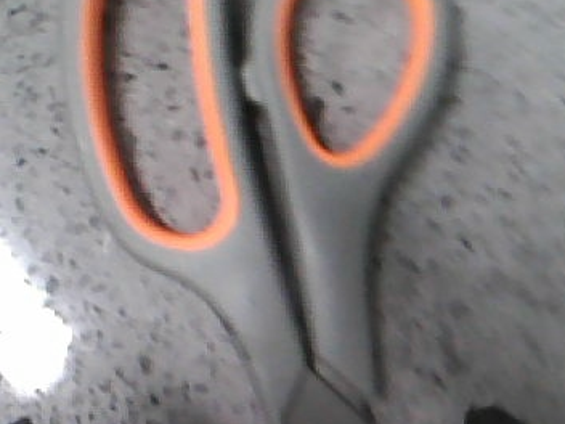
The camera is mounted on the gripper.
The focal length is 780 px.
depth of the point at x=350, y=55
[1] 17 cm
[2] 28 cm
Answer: 1
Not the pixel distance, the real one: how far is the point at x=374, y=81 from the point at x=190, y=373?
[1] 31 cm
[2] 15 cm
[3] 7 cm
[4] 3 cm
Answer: 3
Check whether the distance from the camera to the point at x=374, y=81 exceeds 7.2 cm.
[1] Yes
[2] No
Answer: 1
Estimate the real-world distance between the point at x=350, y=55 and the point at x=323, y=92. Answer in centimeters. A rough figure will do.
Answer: 1 cm.
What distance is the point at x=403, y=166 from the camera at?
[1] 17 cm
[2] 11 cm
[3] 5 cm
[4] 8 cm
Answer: 1
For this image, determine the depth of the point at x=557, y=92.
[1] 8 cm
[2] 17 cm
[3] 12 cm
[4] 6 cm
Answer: 2
